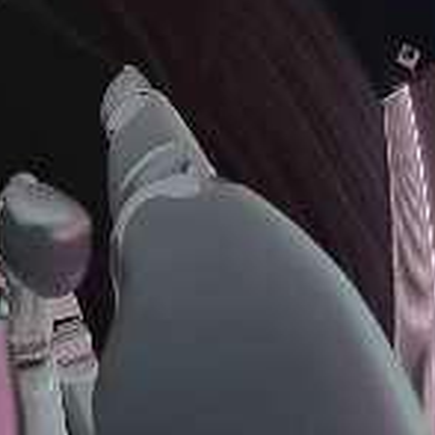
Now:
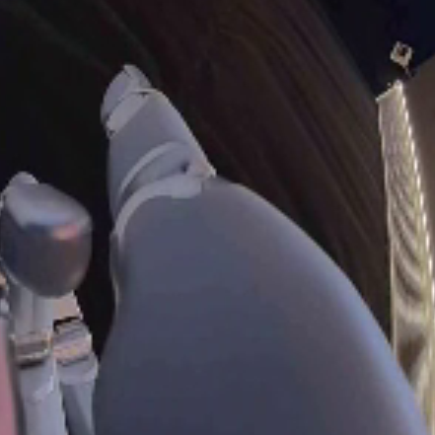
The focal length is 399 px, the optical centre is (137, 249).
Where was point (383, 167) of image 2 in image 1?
[388, 169]
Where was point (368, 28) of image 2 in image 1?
[375, 30]
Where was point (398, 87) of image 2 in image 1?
[404, 89]
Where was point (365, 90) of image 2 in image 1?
[371, 91]
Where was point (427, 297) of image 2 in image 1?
[430, 300]
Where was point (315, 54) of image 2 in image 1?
[321, 55]
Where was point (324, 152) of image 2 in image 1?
[329, 153]
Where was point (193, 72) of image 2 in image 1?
[200, 69]
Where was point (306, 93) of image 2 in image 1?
[312, 93]
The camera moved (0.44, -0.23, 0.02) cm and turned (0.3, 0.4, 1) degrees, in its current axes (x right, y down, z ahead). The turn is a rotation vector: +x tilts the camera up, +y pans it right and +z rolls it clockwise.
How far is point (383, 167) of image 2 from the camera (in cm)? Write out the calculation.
Same point in image 1: (388, 169)
Lens distortion: too large to triangulate
Depth by eye ≈ 219.1 cm
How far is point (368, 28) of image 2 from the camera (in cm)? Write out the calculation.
Same point in image 1: (375, 30)
Lens distortion: too large to triangulate
Depth by eye ≈ 230.7 cm
